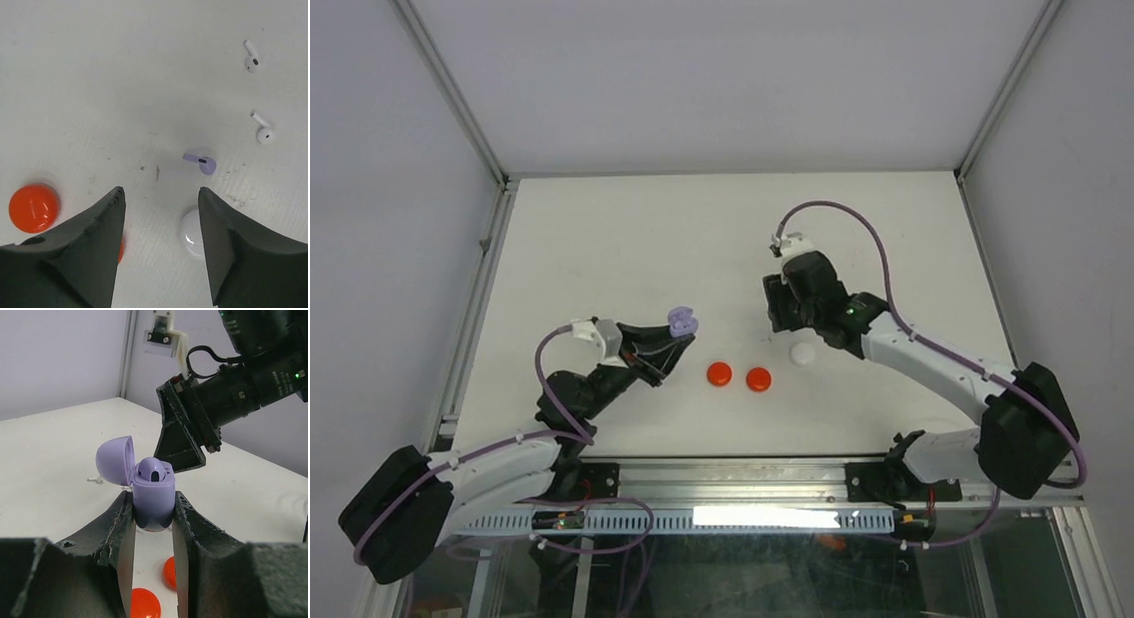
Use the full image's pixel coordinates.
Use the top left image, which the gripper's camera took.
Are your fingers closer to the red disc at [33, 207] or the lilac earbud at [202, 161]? The lilac earbud — that one's closer.
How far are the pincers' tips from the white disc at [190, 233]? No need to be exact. About 13 cm straight-line.
